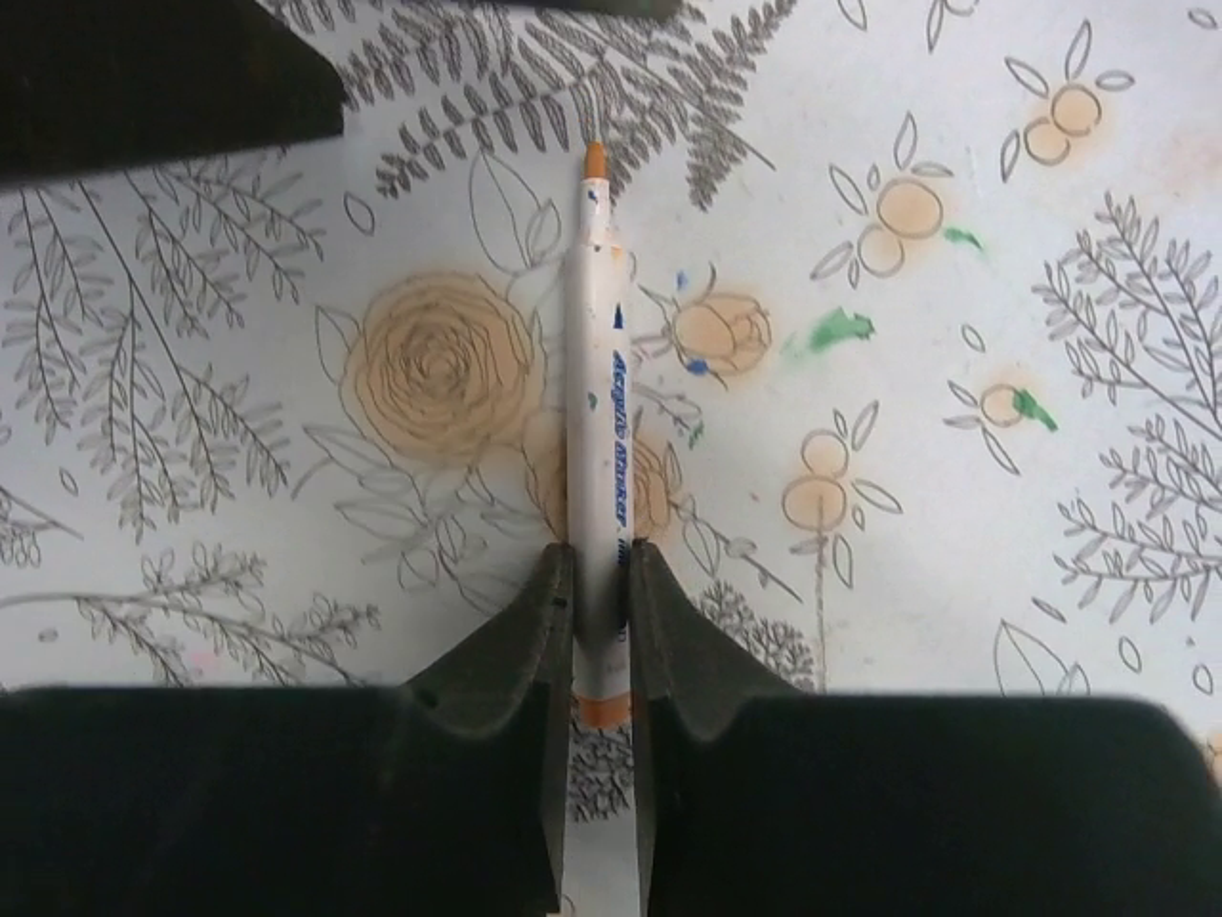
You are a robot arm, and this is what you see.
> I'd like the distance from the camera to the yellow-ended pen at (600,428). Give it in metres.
0.148
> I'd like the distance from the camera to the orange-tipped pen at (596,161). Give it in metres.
0.147
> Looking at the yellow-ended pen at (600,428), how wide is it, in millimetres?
13
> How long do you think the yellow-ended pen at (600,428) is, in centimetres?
11.6
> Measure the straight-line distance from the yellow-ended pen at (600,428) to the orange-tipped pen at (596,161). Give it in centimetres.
5.3
